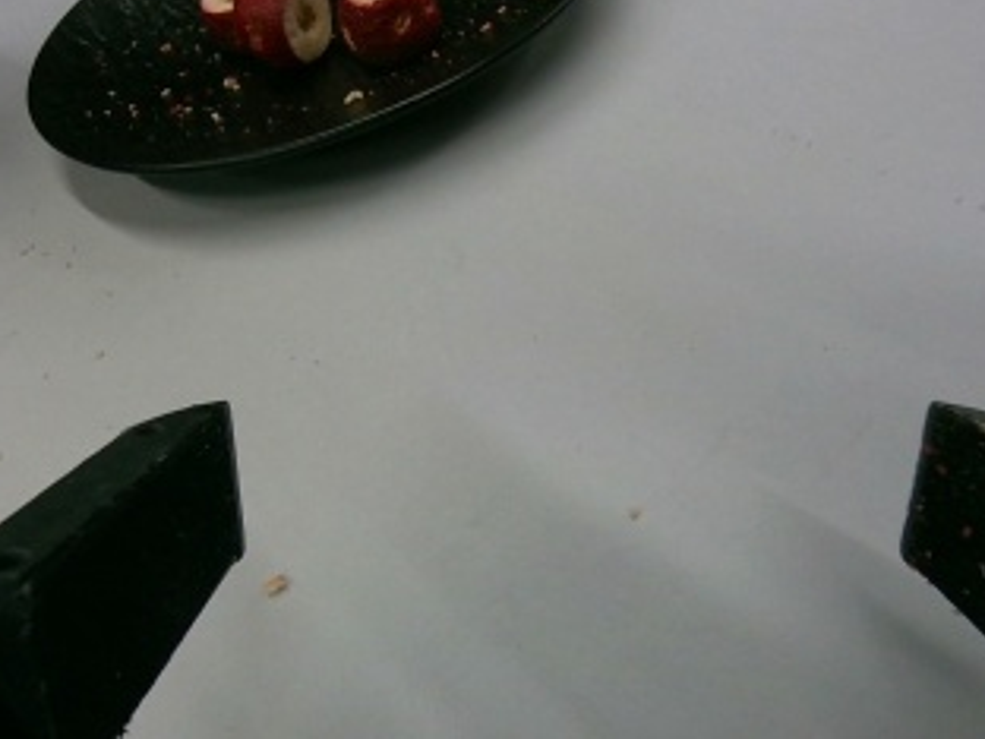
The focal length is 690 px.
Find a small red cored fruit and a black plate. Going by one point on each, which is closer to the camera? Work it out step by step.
Small red cored fruit: at (389, 17), depth ~ 20.4 cm
Black plate: at (153, 102), depth ~ 22.7 cm
Comparison: 20.4 < 22.7
Closer to the camera: small red cored fruit
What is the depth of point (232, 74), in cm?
23.2
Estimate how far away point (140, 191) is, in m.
0.221
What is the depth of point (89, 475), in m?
0.069
